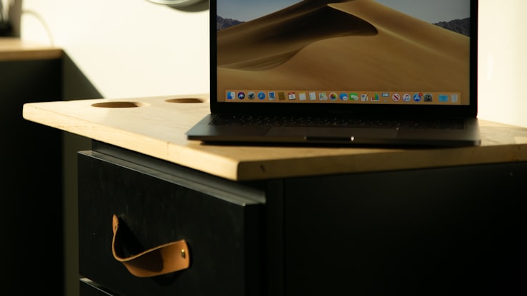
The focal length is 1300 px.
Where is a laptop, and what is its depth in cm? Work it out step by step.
Pixel: (343, 39)
Opposite edges: (210, 46), (477, 35)
Apparent span = √((477 - 210)² + (46 - 35)²) = 267 px
Actual span ≈ 30.1 cm
Depth = focal length · actual span / apparent span = 1300 · 30.1 / 267 = 146.6 cm
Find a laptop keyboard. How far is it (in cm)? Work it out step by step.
Pixel: (333, 122)
Opposite edges: (213, 120), (462, 125)
Apparent span = √((462 - 213)² + (125 - 120)²) = 249 px
Actual span ≈ 27.8 cm
Depth = focal length · actual span / apparent span = 1300 · 27.8 / 249 = 145.1 cm
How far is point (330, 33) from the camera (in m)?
1.483
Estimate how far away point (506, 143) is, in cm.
136.3
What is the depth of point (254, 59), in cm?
150.6
